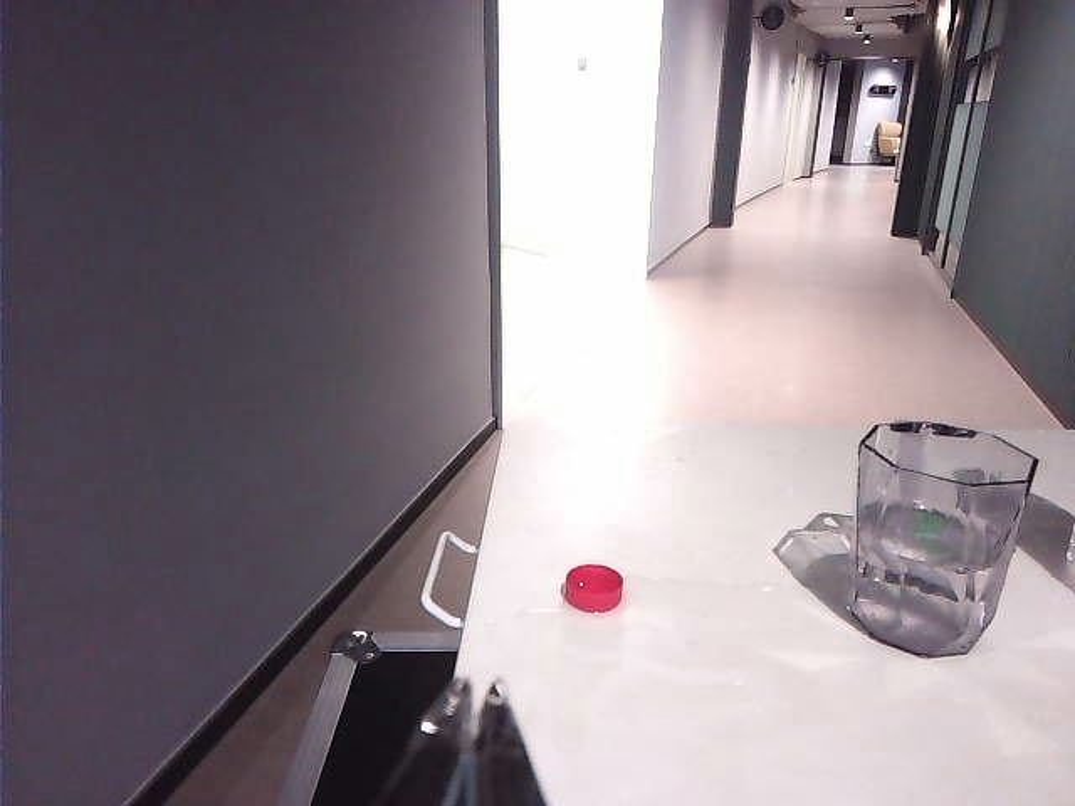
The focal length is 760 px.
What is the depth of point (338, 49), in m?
1.391
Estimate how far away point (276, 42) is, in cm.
120.5
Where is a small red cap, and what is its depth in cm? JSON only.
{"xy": [595, 586], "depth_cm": 44.6}
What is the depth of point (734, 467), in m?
0.632
